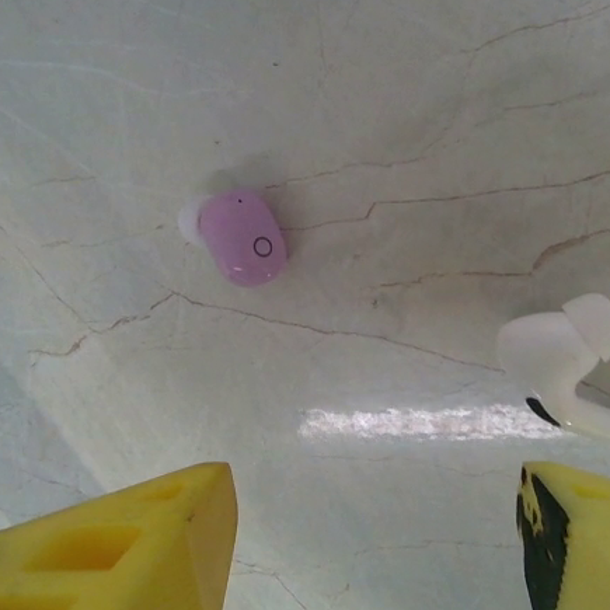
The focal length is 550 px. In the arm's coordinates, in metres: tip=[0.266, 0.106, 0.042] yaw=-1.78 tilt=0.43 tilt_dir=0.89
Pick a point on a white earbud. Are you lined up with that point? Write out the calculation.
White earbud: pixel (549, 351)
Where the gripper would land: (430, 405)
Error right in the picture ≈ 0.024 m
Error up in the picture ≈ 0.017 m
Picture right, in the arm's axes = (cos(yaw), sin(yaw)) = (cos(-1.78), sin(-1.78)) = (-0.208, -0.978)
Picture up, in the arm's axes = (-sin(yaw), cos(yaw)) = (0.978, -0.208)
Move = error right × picture right + error up × picture up = 0.024 × (-0.208, -0.978) + 0.017 × (0.978, -0.208) = (0.012, -0.027) m
New position = tip + move = (0.266, 0.106) + (0.012, -0.027) = (0.278, 0.079) m
Length of the move = √(0.012² + (-0.027)²) = 0.030 m
Lined up (within 0.02 m)? 0.030 ≥ 0.02, so no
